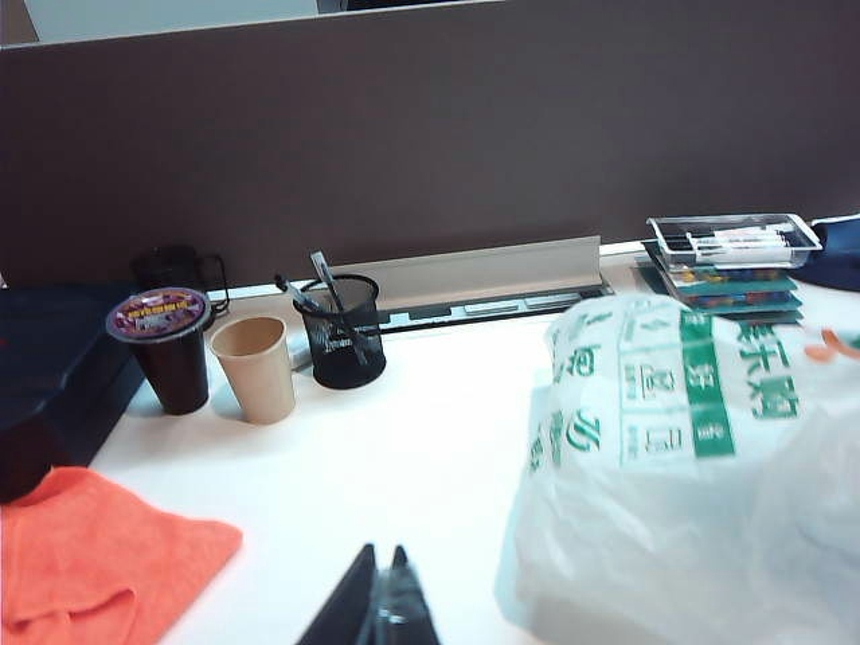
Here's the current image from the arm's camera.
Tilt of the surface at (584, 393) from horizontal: 16 degrees
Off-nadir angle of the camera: 58 degrees
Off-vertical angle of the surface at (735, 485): 59 degrees
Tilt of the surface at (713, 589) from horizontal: 65 degrees
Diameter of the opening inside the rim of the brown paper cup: 6.6 centimeters
